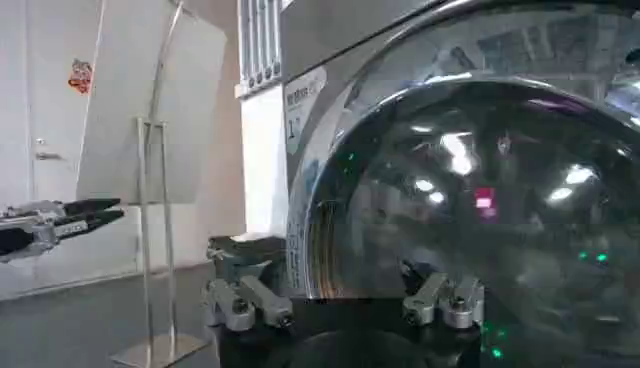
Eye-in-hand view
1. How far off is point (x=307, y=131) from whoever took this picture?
Around 55.6 cm.
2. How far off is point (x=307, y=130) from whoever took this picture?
Point (x=307, y=130) sits about 55.6 cm away.
